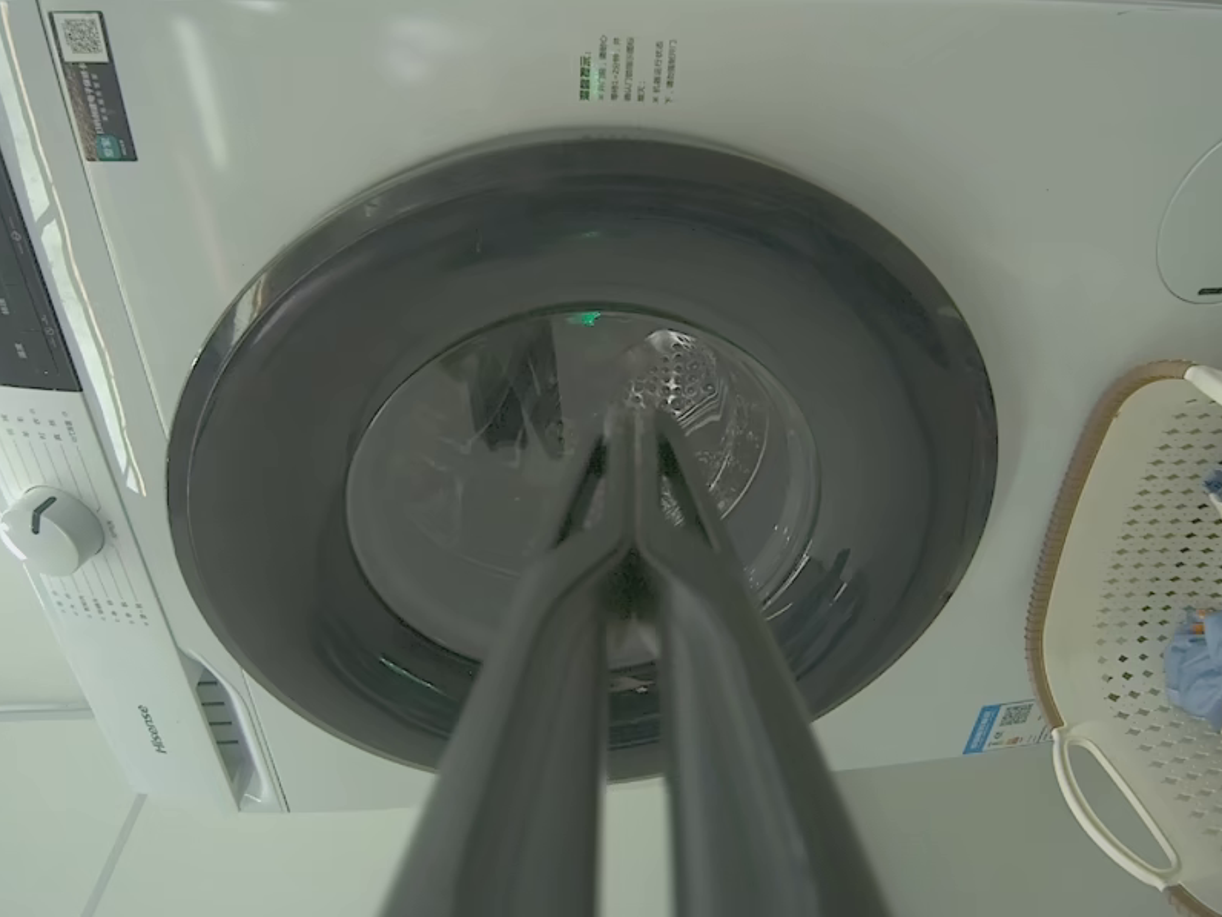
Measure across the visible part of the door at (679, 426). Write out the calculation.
Physical size ≈ 43.4 cm
Endpoints: (168, 493), (988, 387)
Size in pixels = sqrt((988 - 168)^2 + (493 - 387)^2) = 827 px
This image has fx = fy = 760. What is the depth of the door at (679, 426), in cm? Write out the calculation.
Depth = focal length * physical size / size in pixels = 760 * 43.4 / 827 = 39.9 cm
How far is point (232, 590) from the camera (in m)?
0.427
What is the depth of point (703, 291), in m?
0.385
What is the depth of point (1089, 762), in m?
0.493
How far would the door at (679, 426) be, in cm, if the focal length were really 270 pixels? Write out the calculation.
Depth = focal length * physical size / size in pixels = 270 * 43.4 / 827 = 14.2 cm
